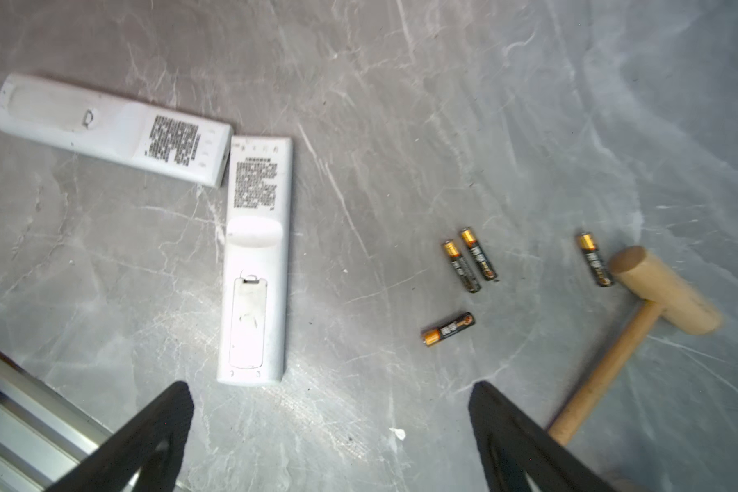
Q1. In 'from the camera, the QR-style code @ x=176, y=135 is on the ___ of the mallet @ x=629, y=263', which option is incorrect, left or right?
A1. Right.

Q2. Starting at the mallet @ x=629, y=263 in the picture, which horizontal direction leads toward the white remote control @ x=260, y=156, left or right?
A2. Left.

Q3. Were the white remote control @ x=260, y=156 dragged directly toward the gripper, would it drift left or right in this view?
A3. Right.

Q4. If you crop this photo a little at a time from the top edge, which of the white remote control @ x=260, y=156 or the mallet @ x=629, y=263 gets cut off first?
A4. The white remote control.

